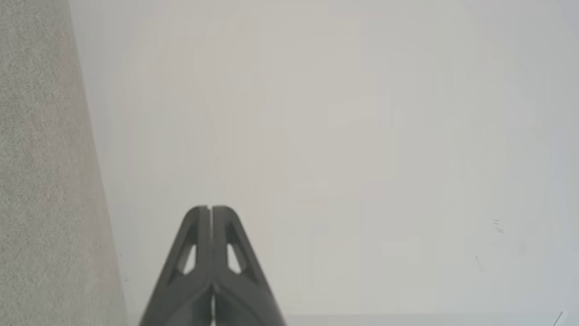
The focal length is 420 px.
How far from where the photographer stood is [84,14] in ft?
1.551

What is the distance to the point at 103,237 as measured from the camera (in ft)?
1.391

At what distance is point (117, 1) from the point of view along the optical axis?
0.476 metres

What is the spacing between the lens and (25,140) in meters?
0.247

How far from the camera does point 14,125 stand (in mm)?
234

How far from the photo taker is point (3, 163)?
0.722ft

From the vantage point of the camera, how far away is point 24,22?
252 millimetres

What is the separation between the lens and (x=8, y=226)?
22.6cm

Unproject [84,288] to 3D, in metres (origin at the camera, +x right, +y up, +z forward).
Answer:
(-0.182, -0.113, 0.352)

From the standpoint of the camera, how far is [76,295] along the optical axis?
0.328 metres
